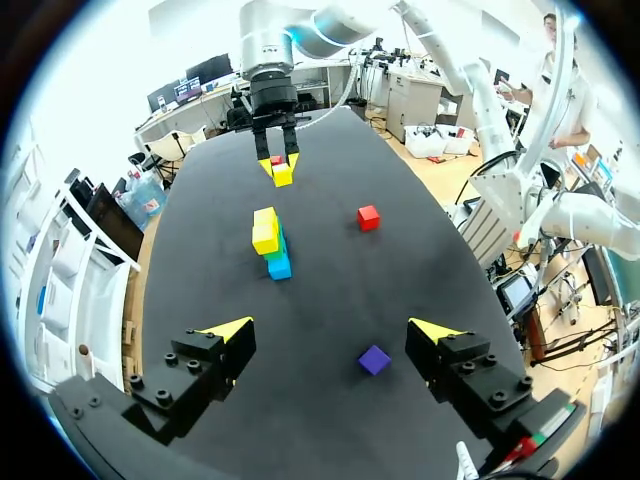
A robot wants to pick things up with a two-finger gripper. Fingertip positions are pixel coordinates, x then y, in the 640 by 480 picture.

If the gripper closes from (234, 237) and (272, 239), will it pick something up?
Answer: No

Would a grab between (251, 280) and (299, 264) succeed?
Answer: No

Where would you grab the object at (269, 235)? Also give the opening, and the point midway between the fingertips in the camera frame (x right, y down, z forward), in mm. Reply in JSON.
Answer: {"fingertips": [[246, 251], [292, 225]], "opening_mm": 81, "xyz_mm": [-91, -9, 310]}

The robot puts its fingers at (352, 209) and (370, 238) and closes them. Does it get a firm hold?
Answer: Yes

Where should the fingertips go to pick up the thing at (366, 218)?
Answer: [[350, 224], [384, 219]]

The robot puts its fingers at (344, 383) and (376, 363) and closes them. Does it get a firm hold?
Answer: No

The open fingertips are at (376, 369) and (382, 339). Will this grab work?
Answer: No

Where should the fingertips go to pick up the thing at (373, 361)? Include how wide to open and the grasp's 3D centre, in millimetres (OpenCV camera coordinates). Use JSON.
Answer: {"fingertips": [[358, 374], [385, 347]], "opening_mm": 53, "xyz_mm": [58, 159, 252]}

